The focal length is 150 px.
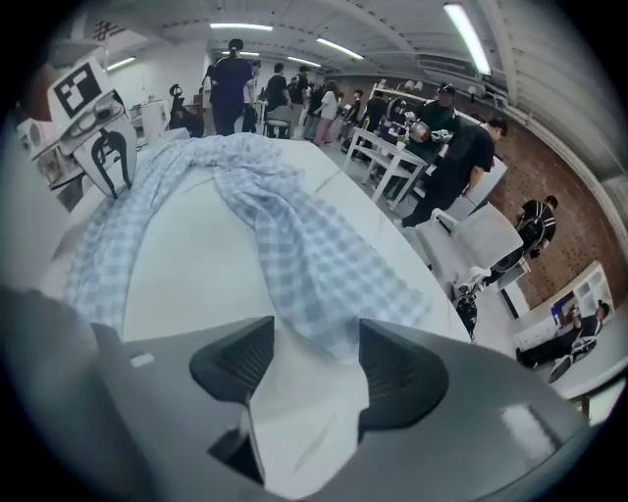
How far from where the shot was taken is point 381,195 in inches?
85.31

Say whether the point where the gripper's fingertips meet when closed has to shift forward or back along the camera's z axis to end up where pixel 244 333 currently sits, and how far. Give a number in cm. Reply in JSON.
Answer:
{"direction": "back", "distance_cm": 4.0}

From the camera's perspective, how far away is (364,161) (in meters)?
3.204

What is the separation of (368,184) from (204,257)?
102.75 inches

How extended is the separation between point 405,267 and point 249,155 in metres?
0.327

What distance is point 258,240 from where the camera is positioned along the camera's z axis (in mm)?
157

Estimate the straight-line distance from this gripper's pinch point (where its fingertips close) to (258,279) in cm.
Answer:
6.2

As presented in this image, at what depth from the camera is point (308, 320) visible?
11.7 centimetres

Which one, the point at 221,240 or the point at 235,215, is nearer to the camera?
the point at 221,240

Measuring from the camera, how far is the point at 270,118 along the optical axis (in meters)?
2.150

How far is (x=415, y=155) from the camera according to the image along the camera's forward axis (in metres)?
1.381

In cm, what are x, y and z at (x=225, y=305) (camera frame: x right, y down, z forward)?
(-8.1, 5.2, 11.2)

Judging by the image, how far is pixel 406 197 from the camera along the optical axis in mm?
2487

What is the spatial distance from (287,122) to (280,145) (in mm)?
2907

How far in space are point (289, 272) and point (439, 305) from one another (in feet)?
0.675

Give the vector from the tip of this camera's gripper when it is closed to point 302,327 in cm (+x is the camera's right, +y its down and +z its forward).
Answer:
(-0.6, 1.6, 0.8)

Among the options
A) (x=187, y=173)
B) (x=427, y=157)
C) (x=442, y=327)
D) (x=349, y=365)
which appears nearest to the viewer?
(x=349, y=365)

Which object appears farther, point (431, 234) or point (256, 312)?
point (431, 234)

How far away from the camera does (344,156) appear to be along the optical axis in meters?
3.144

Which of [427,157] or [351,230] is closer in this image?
[351,230]

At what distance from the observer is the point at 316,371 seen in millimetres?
97

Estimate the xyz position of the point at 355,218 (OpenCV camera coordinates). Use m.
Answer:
(0.062, -0.047, 0.237)

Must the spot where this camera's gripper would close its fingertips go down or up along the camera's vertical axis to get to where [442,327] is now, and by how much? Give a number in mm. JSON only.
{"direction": "down", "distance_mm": 52}

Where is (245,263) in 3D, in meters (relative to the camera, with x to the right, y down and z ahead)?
(-0.074, 0.017, 0.143)

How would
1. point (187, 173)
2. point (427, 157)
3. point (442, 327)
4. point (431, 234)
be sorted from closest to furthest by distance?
point (442, 327), point (187, 173), point (431, 234), point (427, 157)

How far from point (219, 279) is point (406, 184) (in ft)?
6.808

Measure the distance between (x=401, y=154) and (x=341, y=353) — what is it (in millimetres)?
1607
